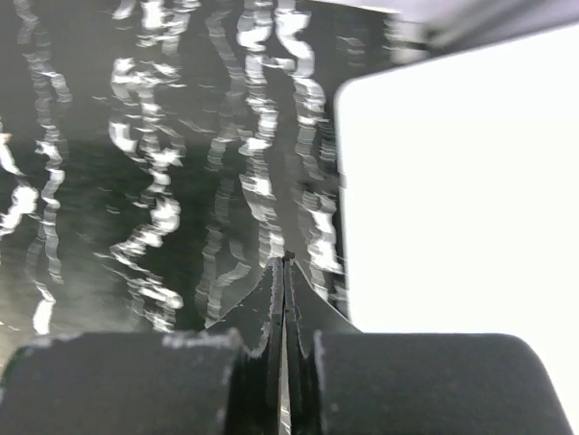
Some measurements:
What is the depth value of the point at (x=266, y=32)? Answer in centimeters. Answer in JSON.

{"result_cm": 36.1}

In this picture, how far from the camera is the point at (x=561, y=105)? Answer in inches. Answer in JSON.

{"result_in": 10.4}

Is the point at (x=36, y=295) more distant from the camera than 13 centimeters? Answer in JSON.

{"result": true}

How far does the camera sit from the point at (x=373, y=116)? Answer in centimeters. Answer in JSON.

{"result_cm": 34.0}

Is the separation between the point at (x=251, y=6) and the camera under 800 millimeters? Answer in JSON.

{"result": true}

